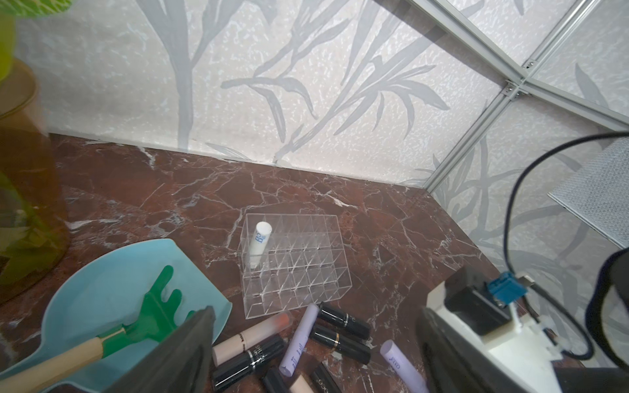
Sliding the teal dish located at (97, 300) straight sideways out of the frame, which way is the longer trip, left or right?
right
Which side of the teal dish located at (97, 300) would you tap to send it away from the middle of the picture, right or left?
right
